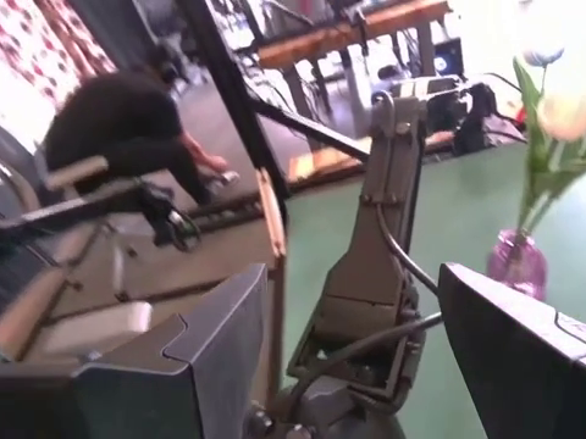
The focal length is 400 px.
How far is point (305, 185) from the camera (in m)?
0.809
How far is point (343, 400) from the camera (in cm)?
23.5
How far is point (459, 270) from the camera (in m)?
0.099
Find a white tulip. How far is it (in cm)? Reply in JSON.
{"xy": [567, 109], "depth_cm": 25.2}
